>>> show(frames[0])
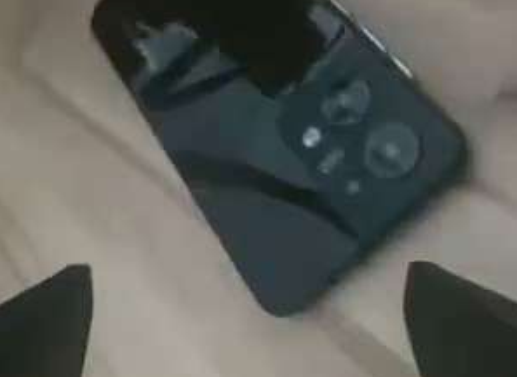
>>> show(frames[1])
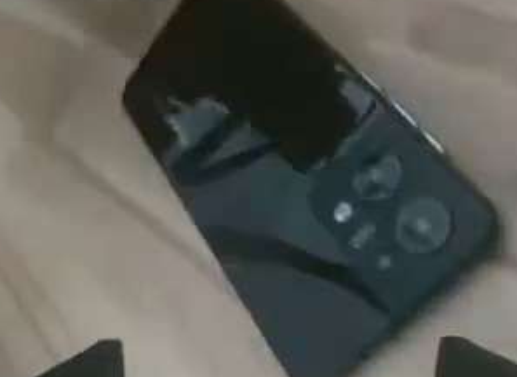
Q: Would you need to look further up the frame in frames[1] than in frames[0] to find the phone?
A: no
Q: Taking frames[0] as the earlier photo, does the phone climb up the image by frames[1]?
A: no
